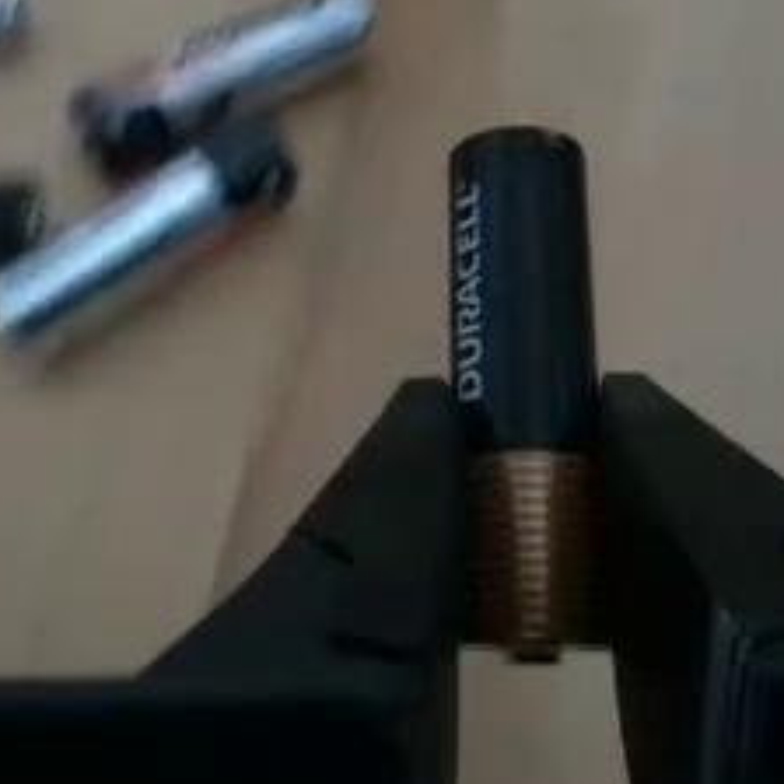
In OpenGL-style texture coordinates with v = 0 at the bottom of the image, which has the greater v, the black-and-copper battery @ 526,358 or the black-and-silver Energizer battery @ 285,43?
the black-and-silver Energizer battery
Lowering the maximum range of a depth filter until one of the black-and-copper battery @ 526,358 or the black-and-silver Energizer battery @ 285,43 is dropped, which goes first?
the black-and-silver Energizer battery
Which of the black-and-copper battery @ 526,358 or the black-and-silver Energizer battery @ 285,43 would come nearer the other if slid rightward in the camera's view?
the black-and-silver Energizer battery
Suppose the robot is aiming for the black-and-silver Energizer battery @ 285,43 but is positioned above the black-and-copper battery @ 526,358 by mistake. To fix this, should it move left or right?
left
